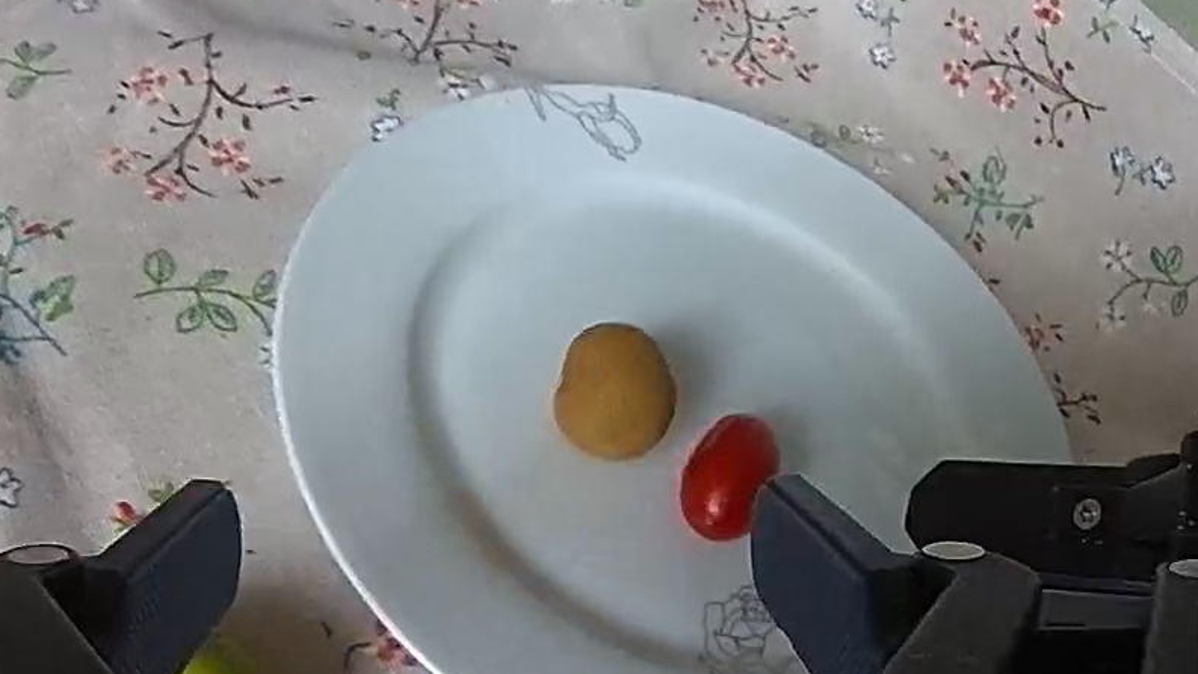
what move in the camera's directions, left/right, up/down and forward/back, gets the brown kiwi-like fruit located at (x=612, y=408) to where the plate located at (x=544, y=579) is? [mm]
15 mm left, 33 mm down, 16 mm back
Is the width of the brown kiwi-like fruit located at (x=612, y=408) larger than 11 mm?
yes
